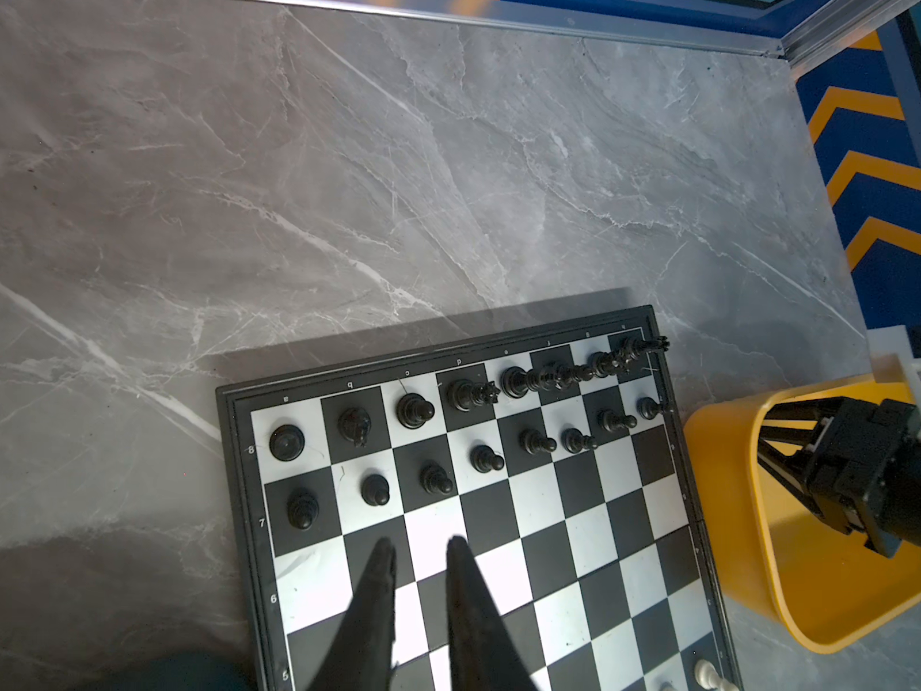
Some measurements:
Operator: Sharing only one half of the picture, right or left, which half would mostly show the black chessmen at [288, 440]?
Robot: left
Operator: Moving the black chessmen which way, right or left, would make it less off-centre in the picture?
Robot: right
